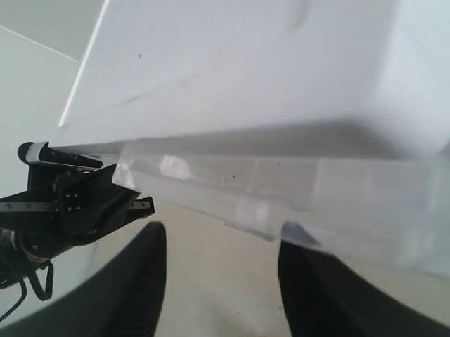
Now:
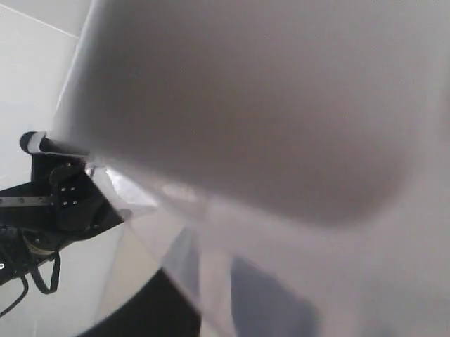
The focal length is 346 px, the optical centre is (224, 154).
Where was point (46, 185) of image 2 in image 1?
[49, 192]
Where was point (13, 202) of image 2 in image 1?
[20, 207]
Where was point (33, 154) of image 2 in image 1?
[30, 164]
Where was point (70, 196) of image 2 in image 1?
[74, 202]
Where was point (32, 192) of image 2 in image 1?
[37, 198]
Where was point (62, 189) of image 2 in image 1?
[67, 196]
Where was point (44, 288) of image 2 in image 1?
[41, 294]
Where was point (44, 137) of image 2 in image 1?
[45, 146]
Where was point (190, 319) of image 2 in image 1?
on the gripper
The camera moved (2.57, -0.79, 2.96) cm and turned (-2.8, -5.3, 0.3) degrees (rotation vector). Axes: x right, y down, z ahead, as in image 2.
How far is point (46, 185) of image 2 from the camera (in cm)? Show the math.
Same point in image 1: (49, 192)
Lens distortion: small
With the camera's turn undone = (49, 192) rotated by (2.8, 5.3, -0.3) degrees = (88, 175)
Shift in x = 88 - 46 = 42 px
Pixels from centre = 88 - 224 = -136 px
Depth = (focal length · move right - pixels from centre · move ahead) / shift = (346 · 2.57 - (-136) · 2.96) / 42 = (889.22 - (-402.56)) / 42 = 1291.78 / 42 = 30.8 cm
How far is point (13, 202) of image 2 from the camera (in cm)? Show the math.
Same point in image 1: (20, 207)
Lens distortion: small
With the camera's turn undone = (20, 207) rotated by (2.8, 5.3, -0.3) degrees = (62, 189)
Shift in x = 62 - 13 = 49 px
Pixels from centre = 62 - 224 = -162 px
Depth = (focal length · move right - pixels from centre · move ahead) / shift = (346 · 2.57 - (-162) · 2.96) / 49 = (889.22 - (-479.52)) / 49 = 1368.74 / 49 = 27.9 cm
